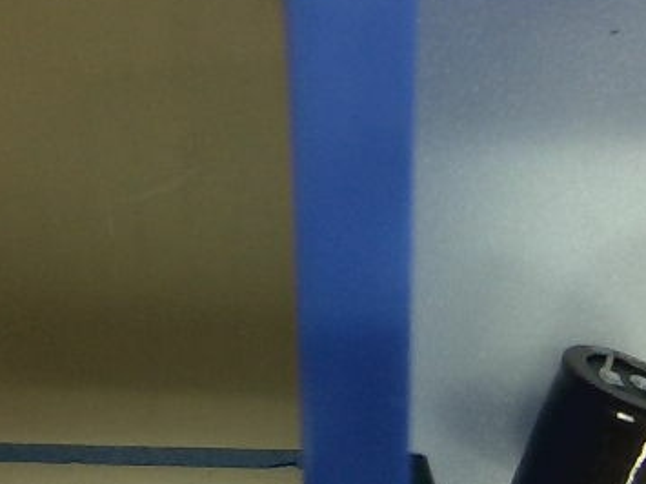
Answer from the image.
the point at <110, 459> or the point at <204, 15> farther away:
the point at <110, 459>
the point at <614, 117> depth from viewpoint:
0.278 meters
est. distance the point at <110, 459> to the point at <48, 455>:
0.029 meters
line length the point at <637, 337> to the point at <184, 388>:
0.191 meters
